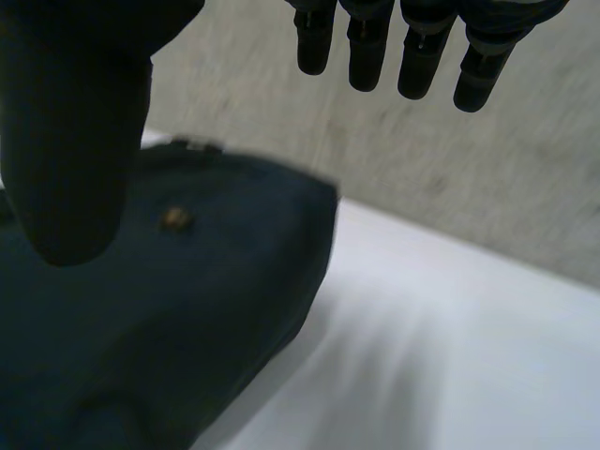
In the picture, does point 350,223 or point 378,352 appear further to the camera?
point 350,223

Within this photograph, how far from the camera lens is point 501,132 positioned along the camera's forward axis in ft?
1.675

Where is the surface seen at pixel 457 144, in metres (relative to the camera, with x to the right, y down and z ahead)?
(0.236, -0.114, 0.541)

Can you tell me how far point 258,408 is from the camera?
216 mm

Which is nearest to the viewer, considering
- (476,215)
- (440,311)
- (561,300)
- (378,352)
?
(378,352)

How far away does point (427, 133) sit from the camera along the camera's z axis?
21.92 inches

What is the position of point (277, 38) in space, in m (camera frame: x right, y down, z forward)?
(-0.034, -0.316, 0.635)

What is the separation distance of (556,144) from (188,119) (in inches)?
25.50

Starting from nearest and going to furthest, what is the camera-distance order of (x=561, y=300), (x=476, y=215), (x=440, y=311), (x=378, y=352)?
(x=378, y=352)
(x=440, y=311)
(x=561, y=300)
(x=476, y=215)

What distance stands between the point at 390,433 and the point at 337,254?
22.8cm

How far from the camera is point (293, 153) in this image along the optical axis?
675 millimetres

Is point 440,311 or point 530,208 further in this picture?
point 530,208

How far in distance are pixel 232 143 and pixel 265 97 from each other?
0.389 feet

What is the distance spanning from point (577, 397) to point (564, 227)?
295 millimetres

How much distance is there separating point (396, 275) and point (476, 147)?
253mm

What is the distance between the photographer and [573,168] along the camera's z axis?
0.481 metres

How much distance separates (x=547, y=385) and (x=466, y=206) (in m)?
0.315

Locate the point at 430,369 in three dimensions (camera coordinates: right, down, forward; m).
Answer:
(0.101, 0.111, 0.276)

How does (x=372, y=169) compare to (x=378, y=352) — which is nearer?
(x=378, y=352)

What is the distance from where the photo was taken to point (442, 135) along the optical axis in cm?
54.7

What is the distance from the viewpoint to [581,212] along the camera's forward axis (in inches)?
19.23

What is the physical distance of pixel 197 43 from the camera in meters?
0.715

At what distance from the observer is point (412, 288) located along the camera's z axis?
1.282ft
